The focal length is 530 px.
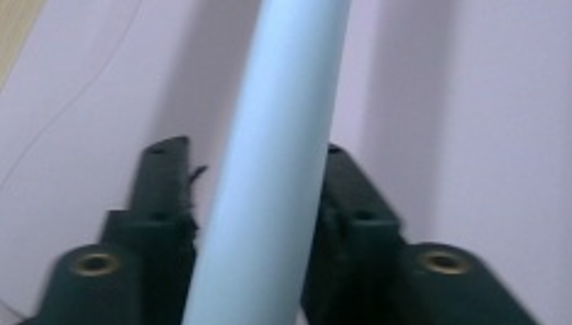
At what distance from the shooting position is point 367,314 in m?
0.085

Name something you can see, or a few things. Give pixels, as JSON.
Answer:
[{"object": "pink lid", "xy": [473, 86]}, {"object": "handle", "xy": [275, 147]}]

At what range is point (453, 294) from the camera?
0.073 meters

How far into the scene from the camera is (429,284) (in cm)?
7.5

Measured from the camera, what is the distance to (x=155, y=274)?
8.0 cm

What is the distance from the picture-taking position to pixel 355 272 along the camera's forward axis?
0.084 metres

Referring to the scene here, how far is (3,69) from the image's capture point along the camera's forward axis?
0.307 meters

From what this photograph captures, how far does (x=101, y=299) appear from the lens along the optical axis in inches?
2.58

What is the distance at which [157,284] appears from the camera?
0.080 m
